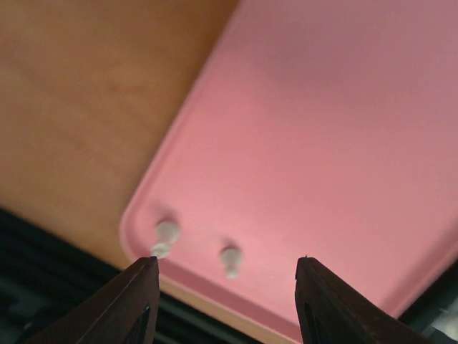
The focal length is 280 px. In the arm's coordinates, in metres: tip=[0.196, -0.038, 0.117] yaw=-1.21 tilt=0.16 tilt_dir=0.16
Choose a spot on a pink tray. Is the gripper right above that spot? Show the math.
Pink tray: at (310, 143)
Where the gripper would land: (223, 181)
Gap right in the picture ≈ 0.059 m
Gap up in the picture ≈ 0.026 m
Picture right, in the arm's axes = (cos(yaw), sin(yaw)) = (cos(-1.21), sin(-1.21)) = (0.353, -0.936)
Picture up, in the arm's axes = (-sin(yaw), cos(yaw)) = (0.936, 0.353)
Move = gap right × picture right + gap up × picture up = 0.059 × (0.353, -0.936) + 0.026 × (0.936, 0.353) = (0.045, -0.046) m
Goal = tip + move = (0.196, -0.038) + (0.045, -0.046) = (0.241, -0.084) m
Distance to move = √(0.045² + (-0.046)²) = 0.064 m
Lined up (within 0.02 m)? 0.064 ≥ 0.02, so no
